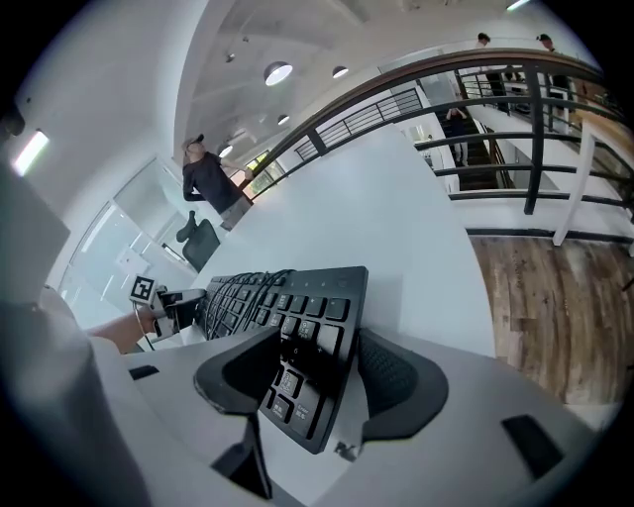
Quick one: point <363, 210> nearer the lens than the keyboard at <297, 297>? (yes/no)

No

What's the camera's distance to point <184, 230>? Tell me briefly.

103.3cm from the camera.

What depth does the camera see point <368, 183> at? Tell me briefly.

I'd say 25.4cm.

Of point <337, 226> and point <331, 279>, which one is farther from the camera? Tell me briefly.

I think point <337, 226>.

